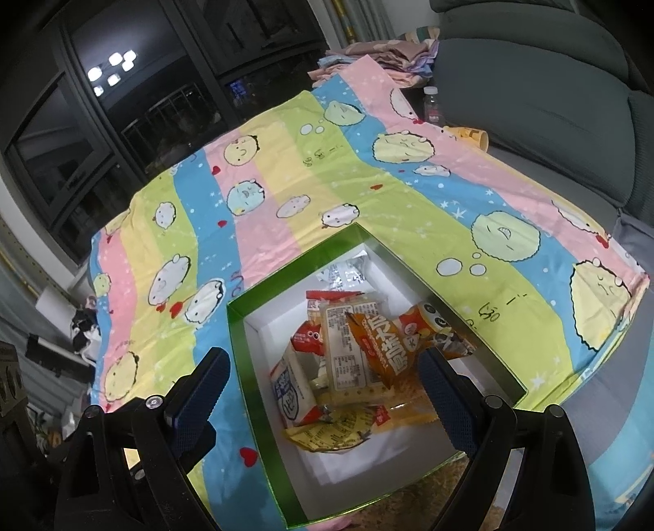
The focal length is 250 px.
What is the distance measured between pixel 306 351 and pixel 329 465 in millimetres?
122

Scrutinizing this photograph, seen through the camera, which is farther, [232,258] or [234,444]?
[232,258]

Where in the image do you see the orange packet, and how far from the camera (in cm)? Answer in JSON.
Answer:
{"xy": [378, 347], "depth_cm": 17.5}

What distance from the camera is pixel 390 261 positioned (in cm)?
27.3

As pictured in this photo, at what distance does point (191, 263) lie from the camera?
1.868 ft

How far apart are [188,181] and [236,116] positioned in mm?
687

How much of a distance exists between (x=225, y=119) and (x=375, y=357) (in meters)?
1.319

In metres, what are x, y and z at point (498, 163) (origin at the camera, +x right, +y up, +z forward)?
(0.393, 0.263, 0.428)

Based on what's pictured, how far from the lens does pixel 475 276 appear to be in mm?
281

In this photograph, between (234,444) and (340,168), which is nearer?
(234,444)

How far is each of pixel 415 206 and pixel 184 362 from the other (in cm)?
48.1

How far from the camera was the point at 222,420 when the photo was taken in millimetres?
272

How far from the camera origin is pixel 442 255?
12.64 inches

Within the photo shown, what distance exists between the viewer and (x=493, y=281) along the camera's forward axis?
0.265 meters

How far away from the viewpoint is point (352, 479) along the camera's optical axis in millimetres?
181

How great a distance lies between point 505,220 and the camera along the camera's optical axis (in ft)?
1.048

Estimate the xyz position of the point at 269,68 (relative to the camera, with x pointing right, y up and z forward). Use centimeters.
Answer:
(-29.9, 115.3, 99.0)

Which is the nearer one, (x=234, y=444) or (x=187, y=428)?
(x=187, y=428)
